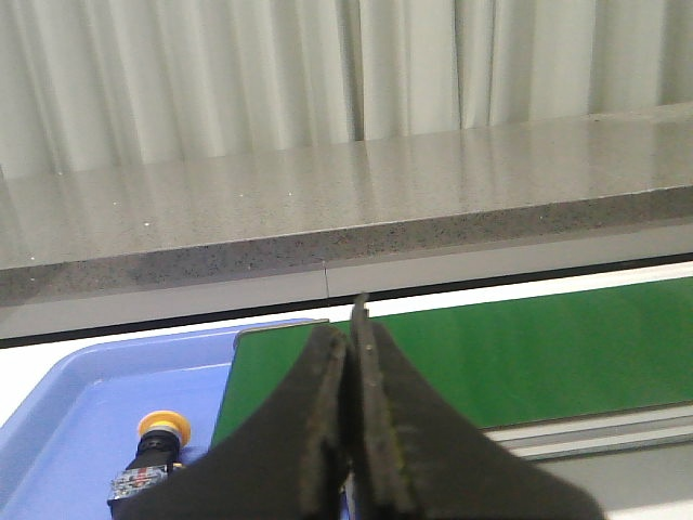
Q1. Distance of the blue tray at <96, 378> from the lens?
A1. Approx. 511 millimetres.

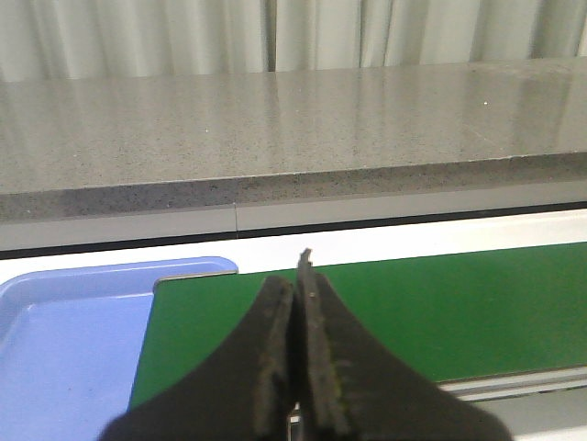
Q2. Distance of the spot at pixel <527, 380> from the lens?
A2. Approx. 329 millimetres.

